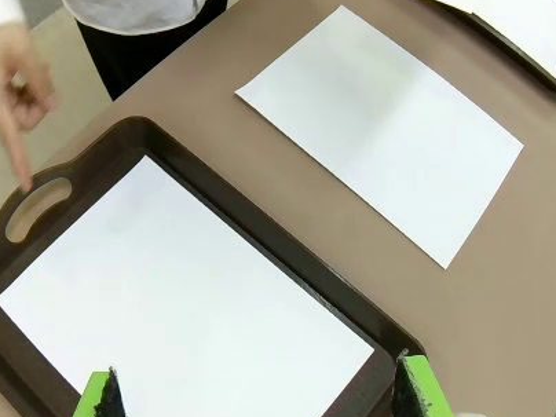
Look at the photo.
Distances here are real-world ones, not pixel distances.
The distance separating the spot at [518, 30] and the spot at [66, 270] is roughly 0.680 metres.
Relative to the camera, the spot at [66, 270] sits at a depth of 0.439 metres.
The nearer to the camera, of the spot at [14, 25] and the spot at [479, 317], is the spot at [14, 25].
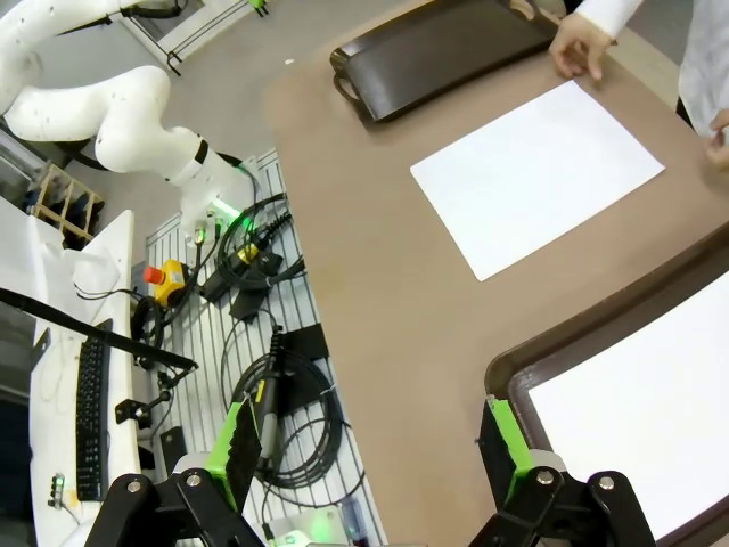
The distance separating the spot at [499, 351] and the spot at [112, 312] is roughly 0.935 metres.
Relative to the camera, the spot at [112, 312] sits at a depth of 0.918 metres.
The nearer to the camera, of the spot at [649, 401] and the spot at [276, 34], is the spot at [649, 401].
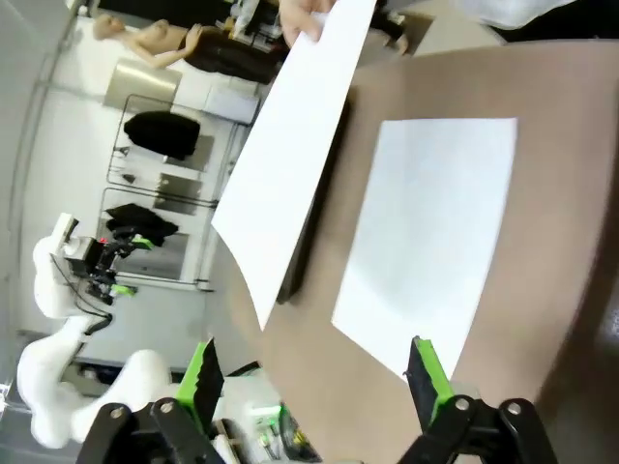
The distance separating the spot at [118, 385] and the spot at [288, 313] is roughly 0.496 metres.
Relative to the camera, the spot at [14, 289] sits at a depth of 3.170 metres.
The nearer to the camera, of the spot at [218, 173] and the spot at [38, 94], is the spot at [38, 94].
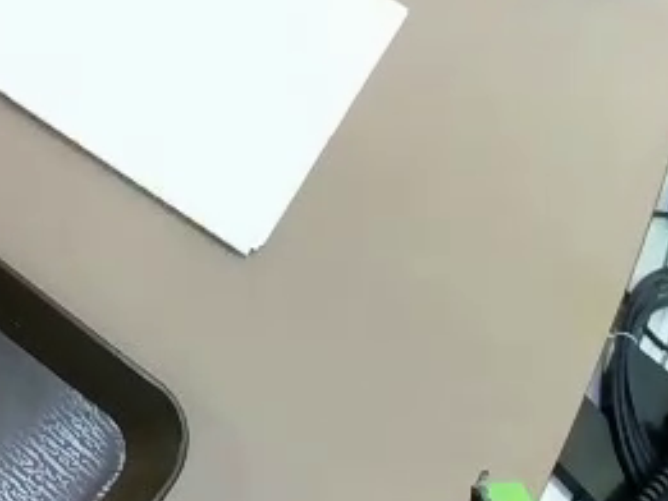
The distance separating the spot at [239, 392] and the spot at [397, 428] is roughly 0.085 metres.
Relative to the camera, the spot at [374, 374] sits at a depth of 0.472 metres.
